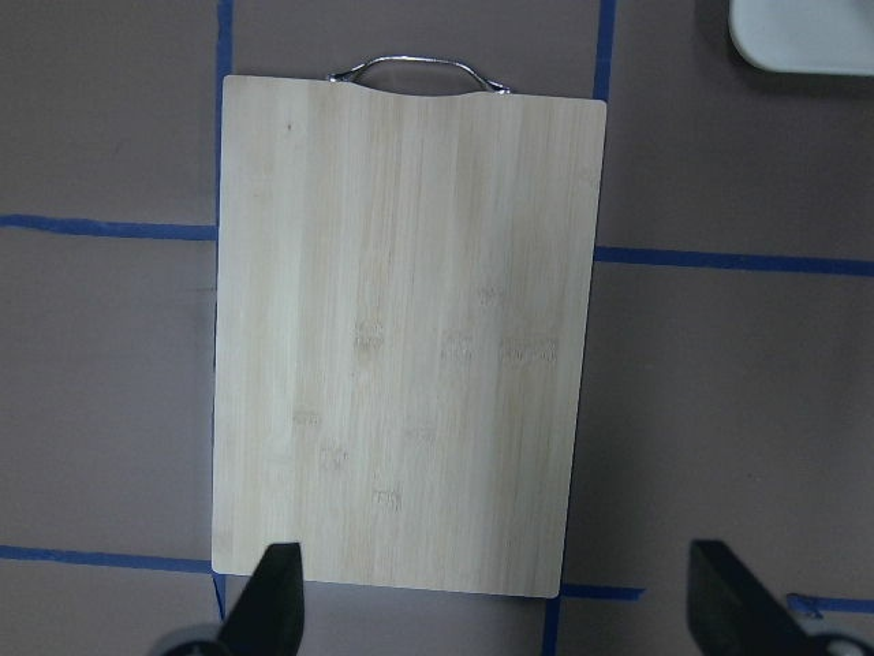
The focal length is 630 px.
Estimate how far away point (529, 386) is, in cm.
42.2
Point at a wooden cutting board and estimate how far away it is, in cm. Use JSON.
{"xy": [407, 238], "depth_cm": 40.9}
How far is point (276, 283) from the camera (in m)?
0.415
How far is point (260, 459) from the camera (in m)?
0.431
